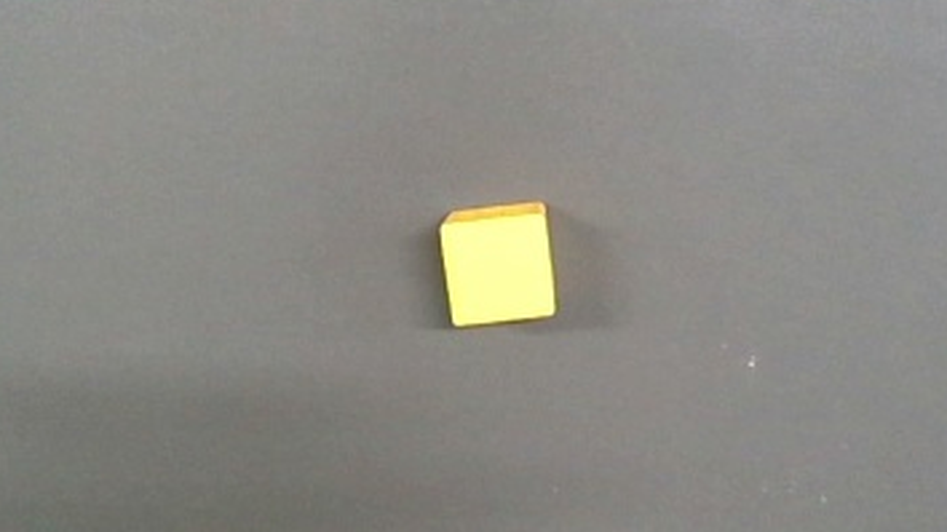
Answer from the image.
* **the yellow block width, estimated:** 5 centimeters
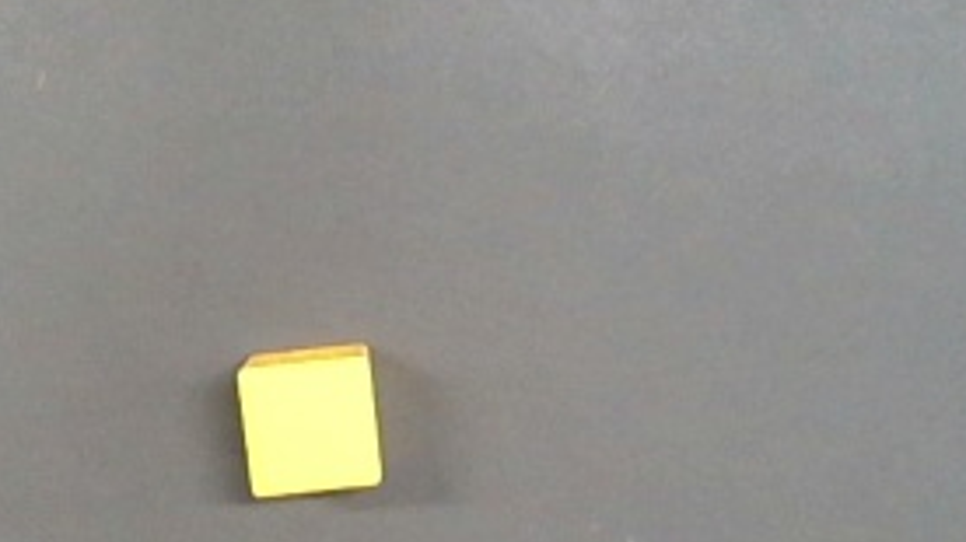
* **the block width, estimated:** 5 centimeters
